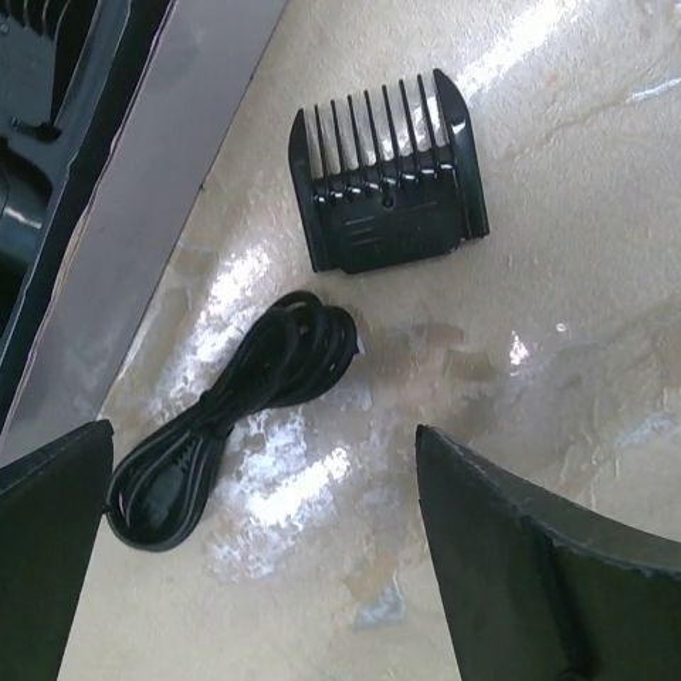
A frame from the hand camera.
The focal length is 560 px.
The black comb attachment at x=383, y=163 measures 49 millimeters across.
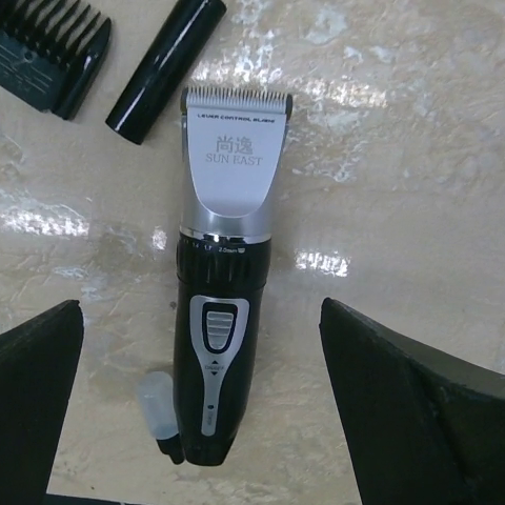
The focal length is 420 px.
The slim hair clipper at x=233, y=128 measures 36 millimeters across.
